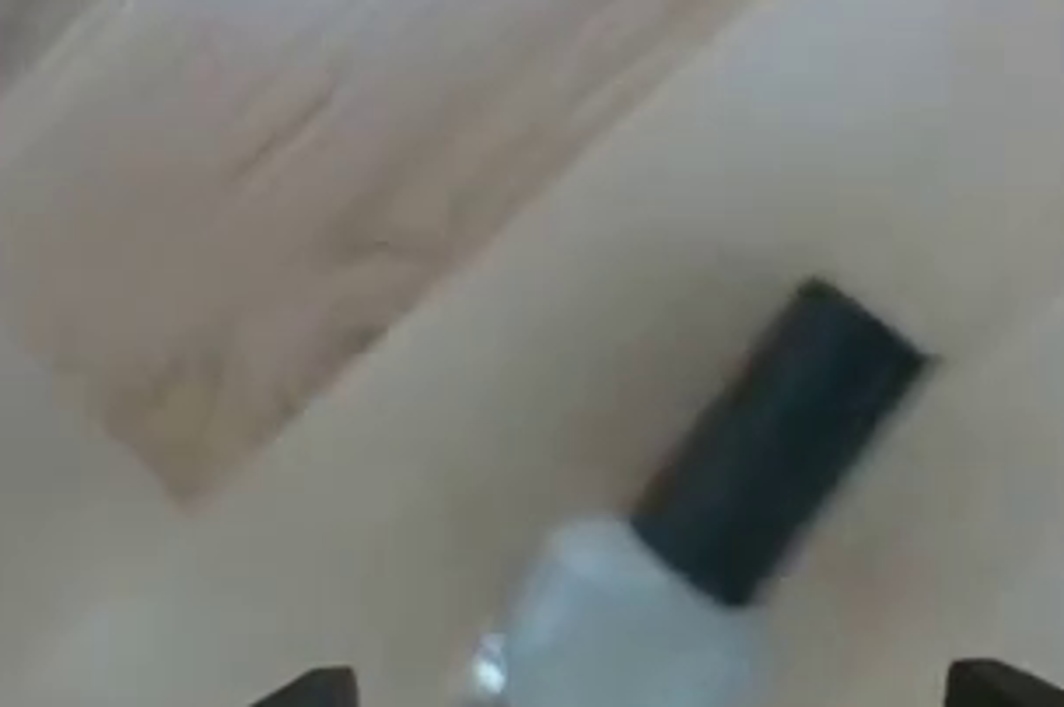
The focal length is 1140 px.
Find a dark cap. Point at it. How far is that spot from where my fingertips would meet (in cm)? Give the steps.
Where the fingertips would meet: pixel (669, 688), depth ≈ 11.0 cm
Dark cap: pixel (785, 428), depth ≈ 11.9 cm
Forward = object depth − fingertip depth = 11.9 − 11.0 = 0.9 cm
Right of the fingertips ≈ 1.3 cm
Down from the fingertips ≈ -2.6 cm
Distance = √(forward² + right² + down²) = √(0.9² + 1.3² + (-2.6)²) = 3.0 cm
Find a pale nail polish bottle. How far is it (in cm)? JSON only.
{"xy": [614, 670], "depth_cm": 12.5}
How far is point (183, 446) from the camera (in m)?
0.126
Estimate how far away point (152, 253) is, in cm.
12.1
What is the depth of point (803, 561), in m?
0.133
